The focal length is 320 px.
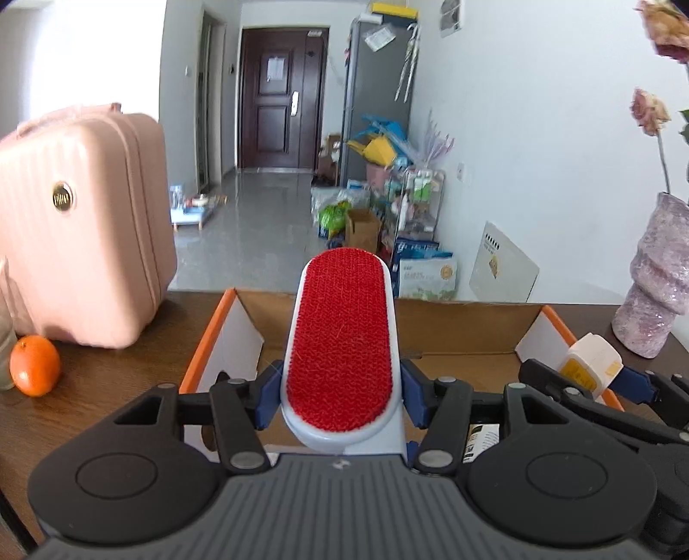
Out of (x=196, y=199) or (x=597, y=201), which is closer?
(x=597, y=201)

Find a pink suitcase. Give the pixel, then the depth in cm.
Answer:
(82,233), 19.8 cm

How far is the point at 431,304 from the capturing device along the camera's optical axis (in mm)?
294

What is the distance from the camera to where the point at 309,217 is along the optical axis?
2788mm

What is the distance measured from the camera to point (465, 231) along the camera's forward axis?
1.482m

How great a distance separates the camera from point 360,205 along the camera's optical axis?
2.420m

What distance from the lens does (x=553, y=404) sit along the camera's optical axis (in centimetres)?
7.8

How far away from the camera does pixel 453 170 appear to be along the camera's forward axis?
1617 millimetres

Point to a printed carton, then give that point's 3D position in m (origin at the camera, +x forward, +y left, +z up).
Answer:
[482,435], at (0.209, -0.106, -0.112)

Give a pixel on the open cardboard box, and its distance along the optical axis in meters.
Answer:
(465, 328), 0.311 meters

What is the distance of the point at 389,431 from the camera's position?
0.380ft

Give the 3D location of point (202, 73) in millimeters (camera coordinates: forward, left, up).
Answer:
(2577, 1463, 2219)

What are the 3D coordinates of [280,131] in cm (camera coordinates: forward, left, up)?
(393.7, 84.0, 209.8)

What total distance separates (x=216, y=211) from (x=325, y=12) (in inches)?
118.72

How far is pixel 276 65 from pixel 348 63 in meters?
1.815

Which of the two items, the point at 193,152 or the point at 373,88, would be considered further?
the point at 193,152

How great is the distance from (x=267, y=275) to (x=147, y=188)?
169.2 centimetres

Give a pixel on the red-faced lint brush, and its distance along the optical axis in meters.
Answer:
[340, 340], 0.145 meters

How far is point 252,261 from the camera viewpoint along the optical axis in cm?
205.2

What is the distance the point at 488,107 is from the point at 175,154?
2.398 m

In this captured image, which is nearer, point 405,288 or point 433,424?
point 433,424
